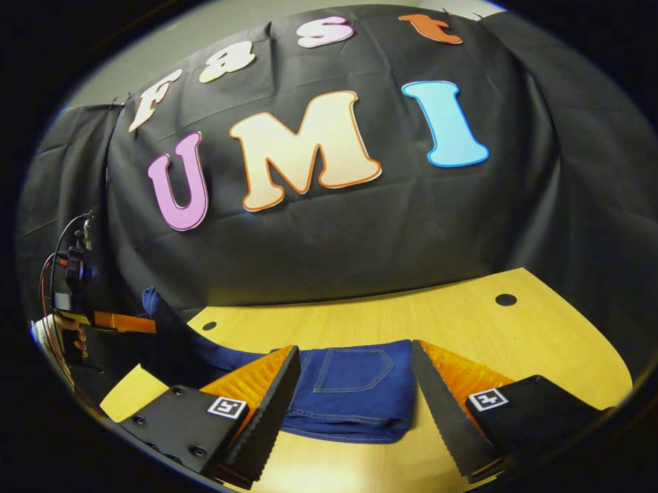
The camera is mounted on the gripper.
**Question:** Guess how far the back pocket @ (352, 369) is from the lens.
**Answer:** ~325mm

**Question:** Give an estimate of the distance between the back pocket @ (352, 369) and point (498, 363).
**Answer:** ~261mm

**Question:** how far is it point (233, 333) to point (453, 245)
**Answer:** ~692mm

